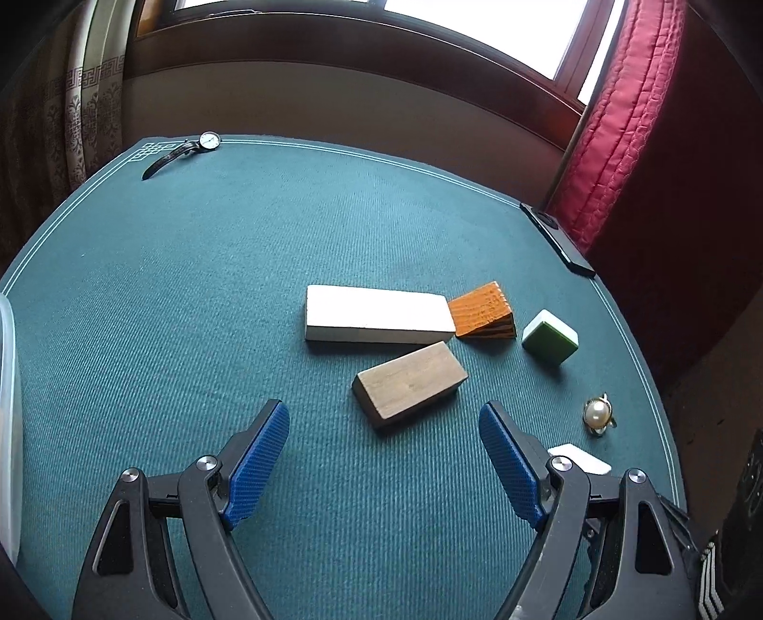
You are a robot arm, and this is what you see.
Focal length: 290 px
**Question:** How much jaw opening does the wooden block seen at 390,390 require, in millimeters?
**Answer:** 28

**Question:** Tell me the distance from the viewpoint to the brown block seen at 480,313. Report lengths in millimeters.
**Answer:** 196

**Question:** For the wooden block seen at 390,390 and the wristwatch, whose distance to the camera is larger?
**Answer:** wristwatch

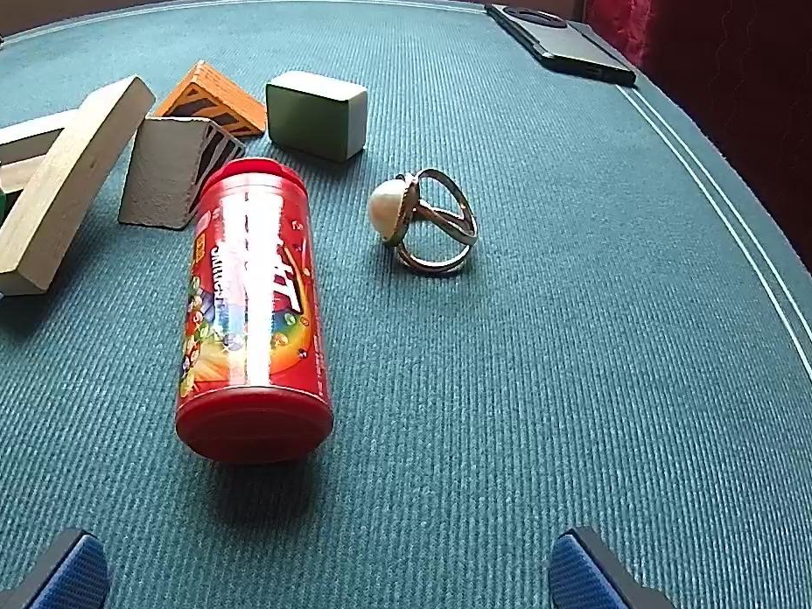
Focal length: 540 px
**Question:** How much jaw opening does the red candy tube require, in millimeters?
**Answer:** 31

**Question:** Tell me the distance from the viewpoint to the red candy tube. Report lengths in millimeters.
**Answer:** 108

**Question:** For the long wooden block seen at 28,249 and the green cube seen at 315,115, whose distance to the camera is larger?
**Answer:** green cube

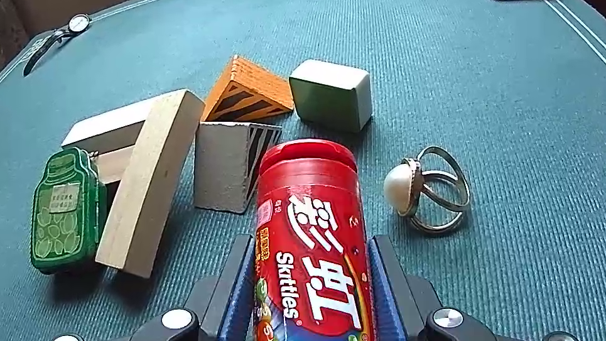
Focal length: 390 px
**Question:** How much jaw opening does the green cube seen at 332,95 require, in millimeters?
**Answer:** 44

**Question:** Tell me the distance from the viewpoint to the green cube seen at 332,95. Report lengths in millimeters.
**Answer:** 196

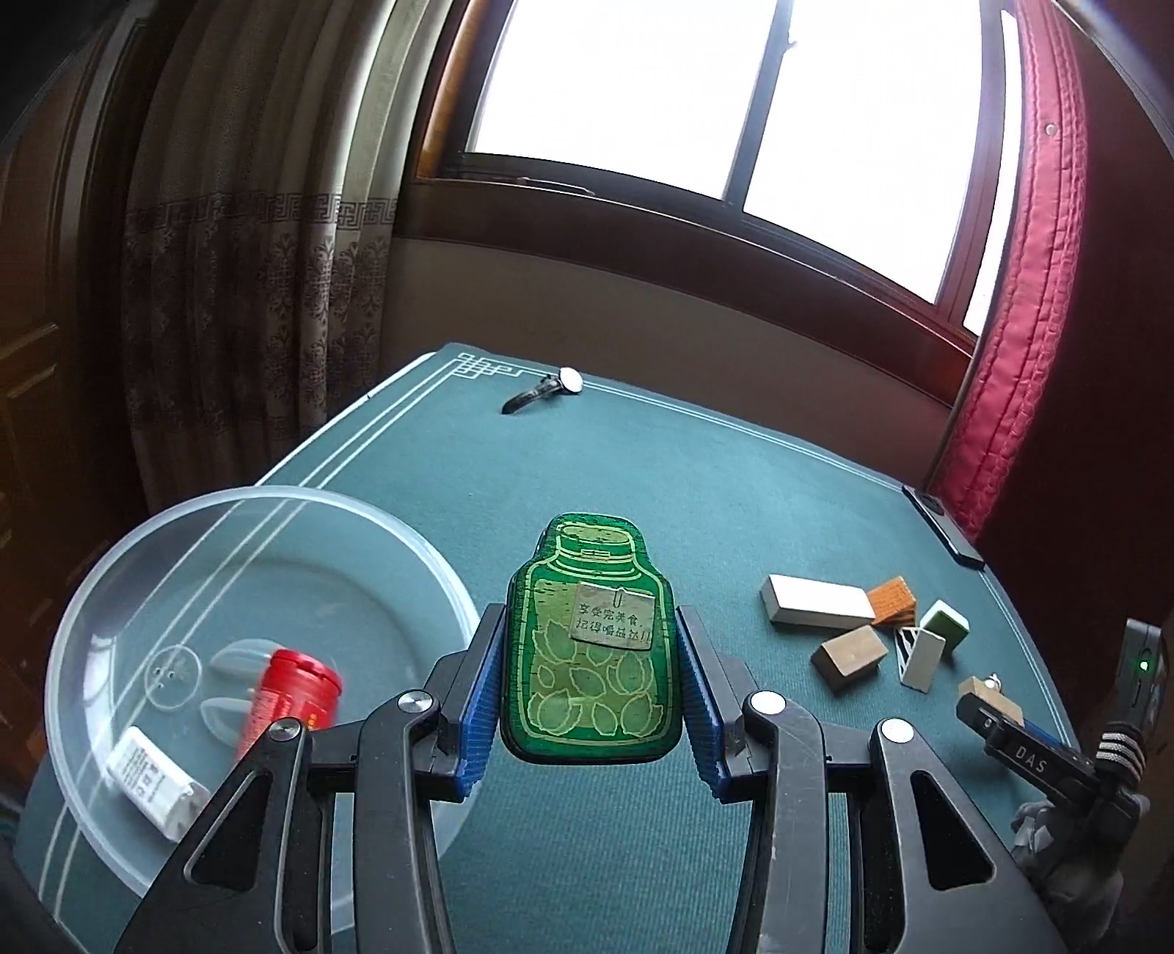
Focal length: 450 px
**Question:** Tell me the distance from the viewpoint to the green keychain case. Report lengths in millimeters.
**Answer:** 95

